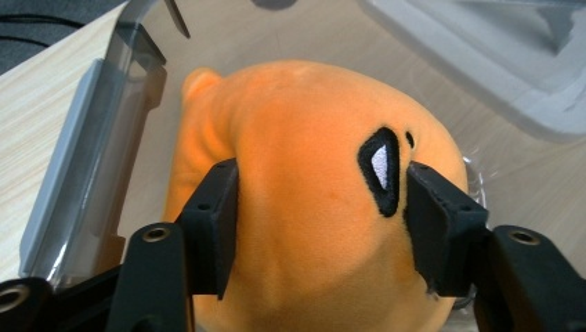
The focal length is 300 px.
Q: Range to the spot at [248, 231] in cm?
A: 9.5
Q: what is distance of the plush toy at [318, 208] to the camera
In cm, please.
A: 9.2
Q: At what distance from the camera does the spot at [375, 233] appear in cm?
A: 9.1
Q: Identify the one closer to the camera: the spot at [18, 133] or the spot at [221, 245].
A: spot at [221, 245]
